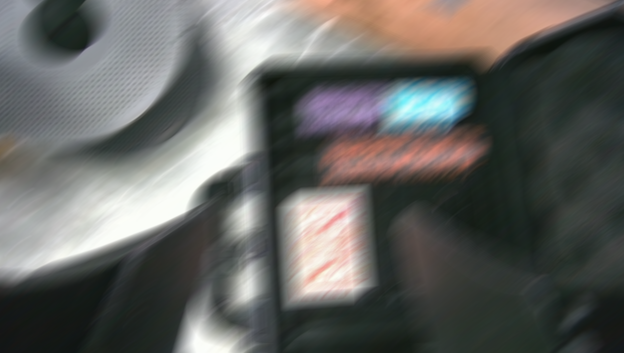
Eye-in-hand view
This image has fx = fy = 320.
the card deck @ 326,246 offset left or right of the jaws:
Right: 0.5 inches
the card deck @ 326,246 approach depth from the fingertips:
2.0 inches
